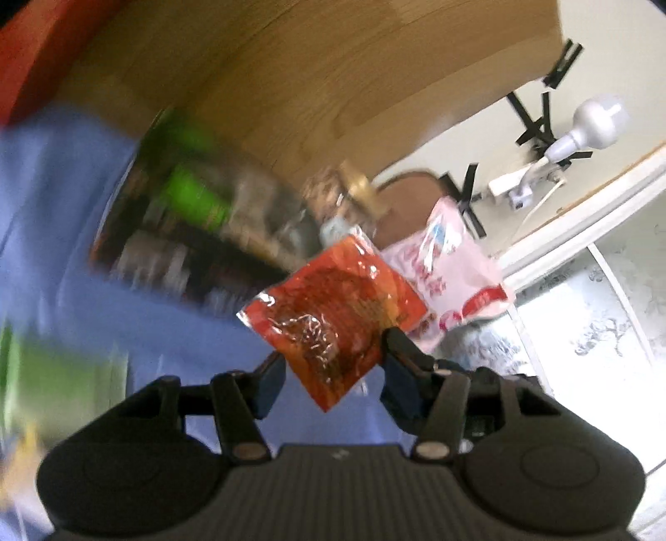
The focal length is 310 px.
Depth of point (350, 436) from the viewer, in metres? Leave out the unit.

0.308

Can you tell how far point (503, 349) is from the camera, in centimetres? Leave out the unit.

65.5

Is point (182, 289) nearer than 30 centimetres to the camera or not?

yep

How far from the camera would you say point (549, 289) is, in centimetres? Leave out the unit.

63.9

